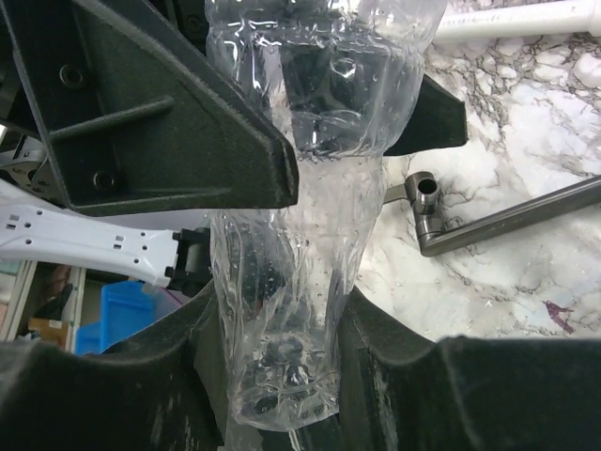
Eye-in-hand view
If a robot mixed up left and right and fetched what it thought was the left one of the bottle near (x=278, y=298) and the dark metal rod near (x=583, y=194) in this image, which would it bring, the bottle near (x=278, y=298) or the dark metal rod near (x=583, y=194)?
the dark metal rod

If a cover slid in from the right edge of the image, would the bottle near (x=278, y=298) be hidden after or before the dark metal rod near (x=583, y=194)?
after

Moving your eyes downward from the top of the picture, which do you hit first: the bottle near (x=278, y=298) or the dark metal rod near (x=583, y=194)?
the dark metal rod

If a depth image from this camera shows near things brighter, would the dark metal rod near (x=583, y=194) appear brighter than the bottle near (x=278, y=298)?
no

